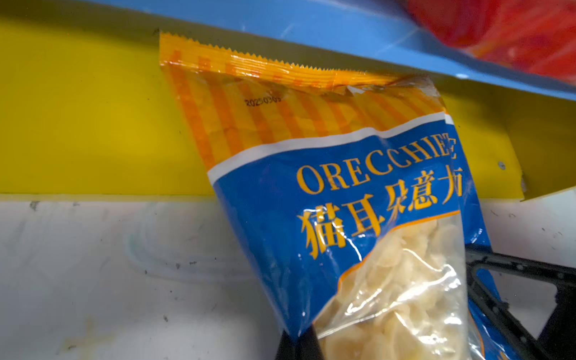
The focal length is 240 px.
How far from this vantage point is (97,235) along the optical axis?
15.4 centimetres

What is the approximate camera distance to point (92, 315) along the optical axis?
5.48 inches

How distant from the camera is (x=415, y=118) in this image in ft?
0.462

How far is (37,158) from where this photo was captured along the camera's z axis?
15.2 cm

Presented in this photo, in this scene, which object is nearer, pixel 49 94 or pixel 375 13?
pixel 375 13

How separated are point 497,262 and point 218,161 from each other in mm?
162

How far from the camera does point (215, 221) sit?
0.568 ft

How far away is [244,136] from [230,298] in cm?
10.5

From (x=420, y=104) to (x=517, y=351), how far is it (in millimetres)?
133

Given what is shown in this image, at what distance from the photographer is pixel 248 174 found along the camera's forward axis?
101mm

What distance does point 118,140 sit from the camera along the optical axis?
166 millimetres

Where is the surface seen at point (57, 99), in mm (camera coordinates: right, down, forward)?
(-149, -49, 166)

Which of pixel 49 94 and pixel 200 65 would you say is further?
pixel 49 94

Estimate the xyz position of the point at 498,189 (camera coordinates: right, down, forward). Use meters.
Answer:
(0.219, 0.010, 0.242)

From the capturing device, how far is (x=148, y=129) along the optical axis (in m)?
0.174

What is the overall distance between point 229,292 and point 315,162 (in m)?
0.105

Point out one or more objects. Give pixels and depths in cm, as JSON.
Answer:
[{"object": "bag", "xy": [334, 200], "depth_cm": 10.3}]

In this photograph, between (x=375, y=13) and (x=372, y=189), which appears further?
(x=372, y=189)
